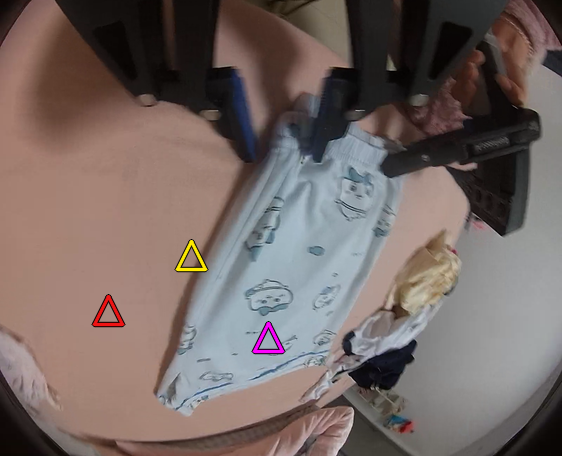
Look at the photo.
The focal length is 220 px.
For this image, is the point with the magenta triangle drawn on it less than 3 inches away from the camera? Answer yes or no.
No.
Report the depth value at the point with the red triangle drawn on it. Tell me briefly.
About 3.9 inches from the camera.
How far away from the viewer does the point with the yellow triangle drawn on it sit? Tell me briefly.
Its depth is about 4.8 inches.
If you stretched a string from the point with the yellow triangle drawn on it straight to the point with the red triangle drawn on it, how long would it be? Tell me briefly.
About 3.0 inches apart.
